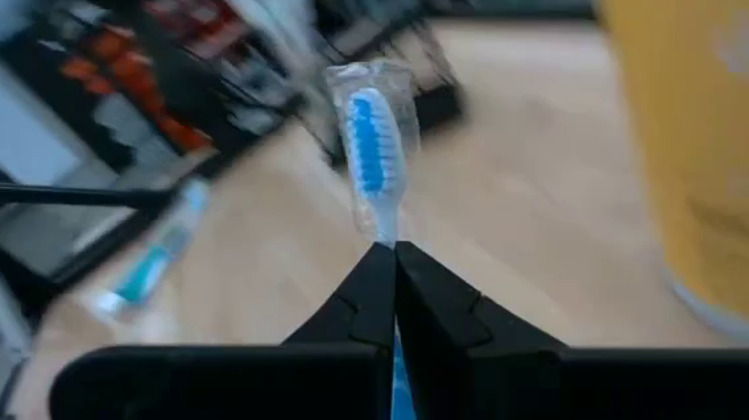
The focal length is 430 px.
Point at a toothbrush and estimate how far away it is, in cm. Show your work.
Pixel: (372, 134)
Endpoints: (350, 173), (405, 162)
Apparent span = sqrt((405 - 350)**2 + (173 - 162)**2) = 56 px
Real span ~ 1.4 cm
Distance from the camera = focal length * real span / apparent span = 430 * 1.4 / 56 = 10.8 cm
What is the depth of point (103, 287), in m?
0.570
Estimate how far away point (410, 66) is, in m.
0.569
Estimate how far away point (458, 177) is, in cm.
34.8
